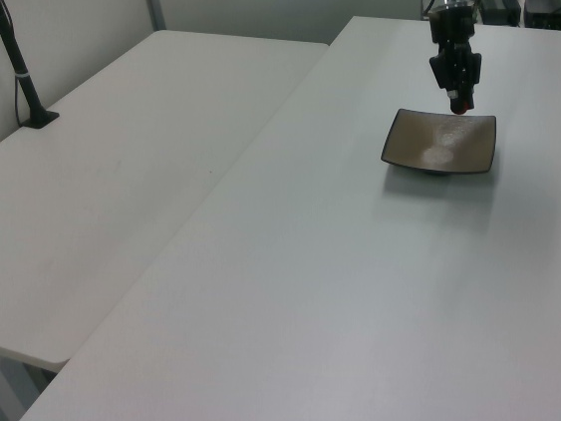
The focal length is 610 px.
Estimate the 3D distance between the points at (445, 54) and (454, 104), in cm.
8.9
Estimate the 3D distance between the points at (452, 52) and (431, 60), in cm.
4.3
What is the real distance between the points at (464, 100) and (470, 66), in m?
0.062
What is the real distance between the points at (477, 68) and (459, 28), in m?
0.101
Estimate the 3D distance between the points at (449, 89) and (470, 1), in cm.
15.5
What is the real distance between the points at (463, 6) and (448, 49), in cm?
8.0
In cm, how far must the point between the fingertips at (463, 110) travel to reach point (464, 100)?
2.4
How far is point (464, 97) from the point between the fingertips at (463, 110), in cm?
2.8
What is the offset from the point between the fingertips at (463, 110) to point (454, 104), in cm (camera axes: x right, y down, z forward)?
-2.1, -0.8, -2.1
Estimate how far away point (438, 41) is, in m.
1.070
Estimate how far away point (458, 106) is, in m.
1.078
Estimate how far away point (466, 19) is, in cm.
105.6
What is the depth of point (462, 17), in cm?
105.2
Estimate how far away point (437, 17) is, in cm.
106.5
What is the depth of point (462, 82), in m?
1.118
